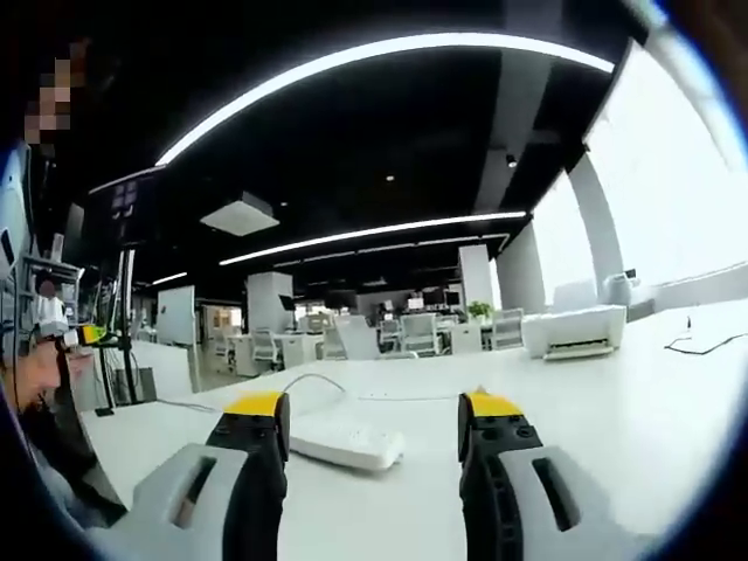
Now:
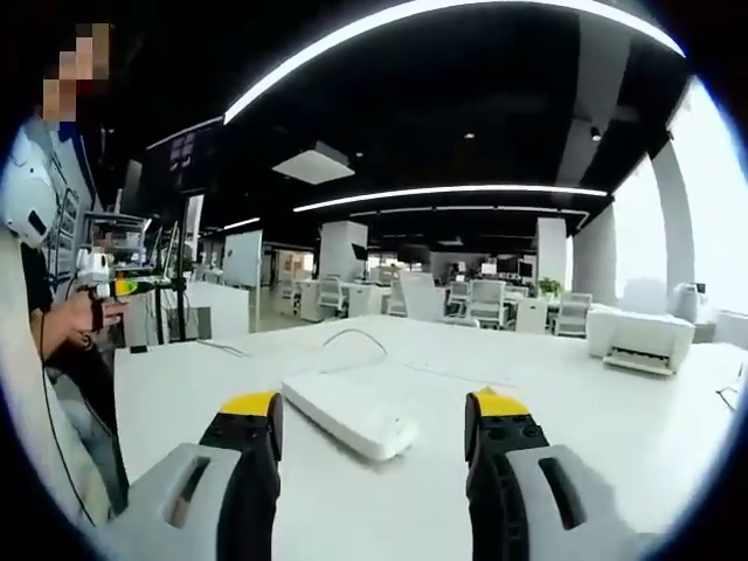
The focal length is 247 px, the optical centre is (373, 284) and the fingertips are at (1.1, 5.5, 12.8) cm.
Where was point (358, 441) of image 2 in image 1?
[357, 458]
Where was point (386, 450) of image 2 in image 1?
[385, 459]
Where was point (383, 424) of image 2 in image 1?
[372, 442]
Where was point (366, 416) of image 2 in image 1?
[356, 438]
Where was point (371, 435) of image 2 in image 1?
[366, 450]
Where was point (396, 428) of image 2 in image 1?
[387, 440]
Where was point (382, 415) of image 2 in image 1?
[368, 435]
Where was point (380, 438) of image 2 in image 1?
[377, 450]
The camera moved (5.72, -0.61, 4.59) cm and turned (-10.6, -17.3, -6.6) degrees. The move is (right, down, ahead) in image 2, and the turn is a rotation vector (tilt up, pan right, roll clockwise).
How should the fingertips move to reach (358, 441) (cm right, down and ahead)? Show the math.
In image 1: (357, 458)
Lens distortion: too large to triangulate
Depth ≈ 22.6 cm
Right of the camera ≈ -1.6 cm
Down from the camera ≈ 16.9 cm
Offset = (right, down, depth) - fingertips = (-1.6, 16.9, 22.6) - (1.1, 5.5, 12.8) = (-2.7, 11.4, 9.8) cm
Between the fingers? no
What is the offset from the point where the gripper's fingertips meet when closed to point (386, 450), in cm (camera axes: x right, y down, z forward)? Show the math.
In image 1: (385, 459)
Lens distortion: too large to triangulate
Depth ≈ 21.1 cm
Right of the camera ≈ 1.3 cm
Down from the camera ≈ 17.1 cm
Offset = (right, down, depth) - fingertips = (1.3, 17.1, 21.1) - (1.1, 5.5, 12.8) = (0.2, 11.6, 8.3) cm
Between the fingers? no
